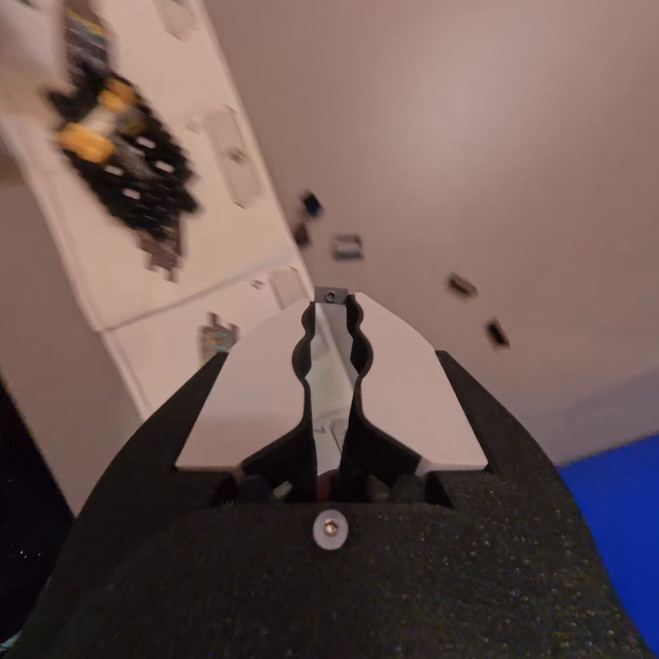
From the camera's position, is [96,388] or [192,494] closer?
[192,494]

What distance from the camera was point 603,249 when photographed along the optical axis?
0.17 meters

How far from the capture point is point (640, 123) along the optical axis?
158 millimetres

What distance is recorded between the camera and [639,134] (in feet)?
0.52

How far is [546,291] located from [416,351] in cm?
13.2

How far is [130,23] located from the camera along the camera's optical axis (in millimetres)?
159

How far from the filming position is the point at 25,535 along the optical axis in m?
0.24

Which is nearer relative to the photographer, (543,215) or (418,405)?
(418,405)

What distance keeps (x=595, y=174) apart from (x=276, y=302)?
0.20m

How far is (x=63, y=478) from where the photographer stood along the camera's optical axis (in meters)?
0.20

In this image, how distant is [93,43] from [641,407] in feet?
1.25

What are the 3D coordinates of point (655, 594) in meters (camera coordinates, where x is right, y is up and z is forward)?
(0.118, -0.095, 0.108)

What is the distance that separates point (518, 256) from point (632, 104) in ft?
0.32

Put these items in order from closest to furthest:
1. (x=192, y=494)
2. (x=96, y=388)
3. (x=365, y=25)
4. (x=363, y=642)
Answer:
(x=363, y=642)
(x=192, y=494)
(x=365, y=25)
(x=96, y=388)

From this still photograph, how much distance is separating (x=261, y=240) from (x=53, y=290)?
0.13 metres

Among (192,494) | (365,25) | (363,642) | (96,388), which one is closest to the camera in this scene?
(363,642)

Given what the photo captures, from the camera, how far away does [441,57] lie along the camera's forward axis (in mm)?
157

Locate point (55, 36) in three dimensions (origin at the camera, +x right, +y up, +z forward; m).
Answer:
(-0.148, 0.159, 0.161)

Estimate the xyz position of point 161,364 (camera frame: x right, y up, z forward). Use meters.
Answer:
(-0.102, -0.021, 0.186)

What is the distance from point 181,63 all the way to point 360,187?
0.386 feet

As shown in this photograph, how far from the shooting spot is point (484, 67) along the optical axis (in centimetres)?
15.7

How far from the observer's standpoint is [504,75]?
0.16 m

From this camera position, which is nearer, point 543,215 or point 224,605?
point 224,605
